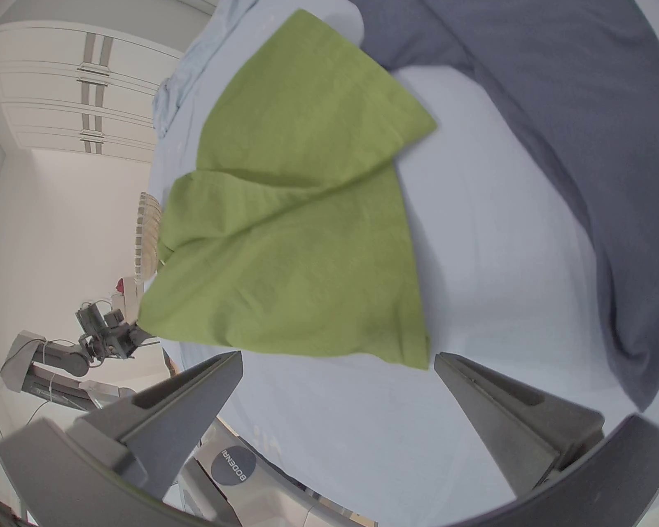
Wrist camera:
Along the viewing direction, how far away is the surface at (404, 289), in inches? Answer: 4 inches
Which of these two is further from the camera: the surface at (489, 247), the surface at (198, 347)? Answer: The surface at (198, 347)
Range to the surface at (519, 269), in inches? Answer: 3 inches
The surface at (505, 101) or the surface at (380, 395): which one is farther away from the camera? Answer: The surface at (380, 395)
